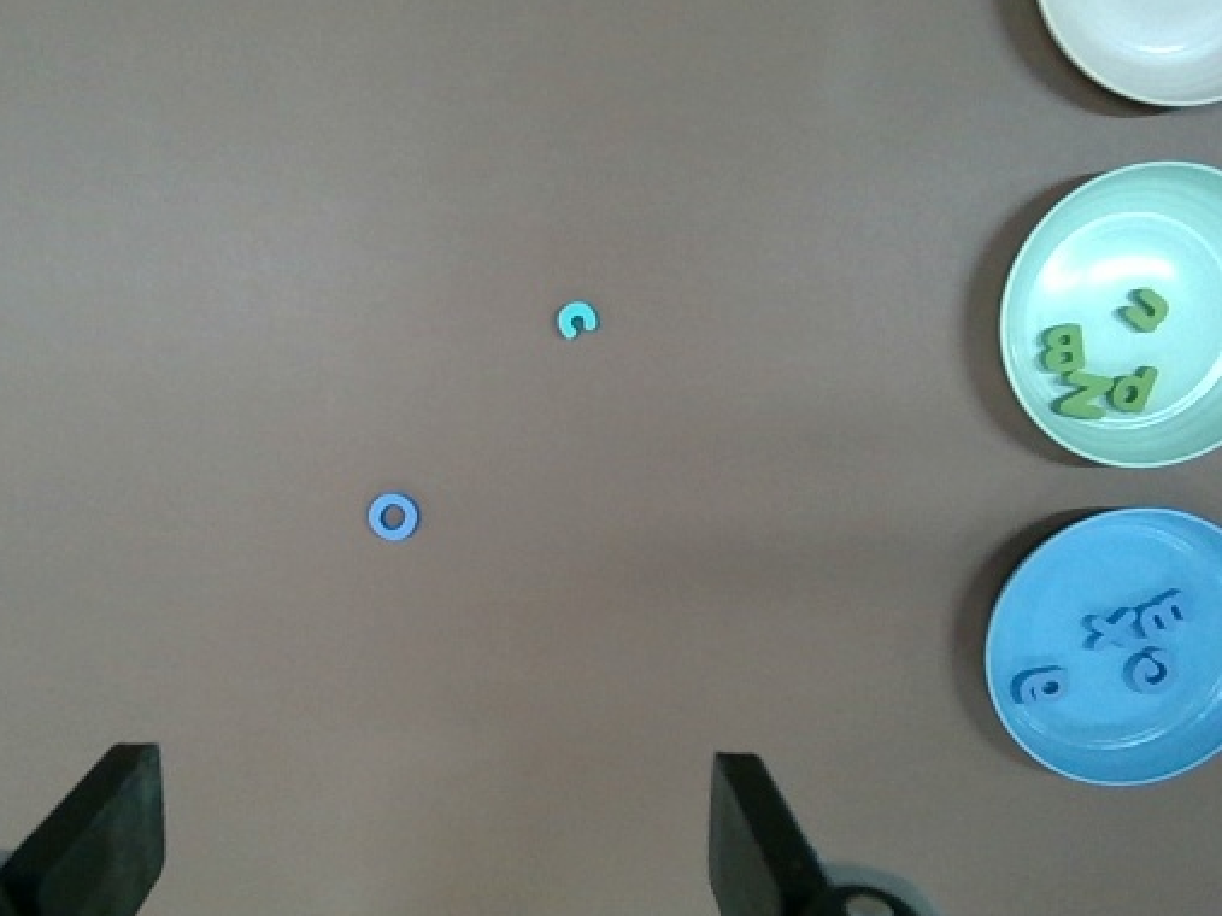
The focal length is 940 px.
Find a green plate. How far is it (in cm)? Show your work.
Pixel: (1146, 259)
Opposite edges: (1130, 167), (1130, 466)
Apparent span = 466 - 167 = 299 px
True span ≈ 19.5 cm
Depth = focal length · true span / apparent span = 940 · 19.5 / 299 = 61.3 cm
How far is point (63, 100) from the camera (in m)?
0.615
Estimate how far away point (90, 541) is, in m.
0.652
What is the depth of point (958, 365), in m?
0.633
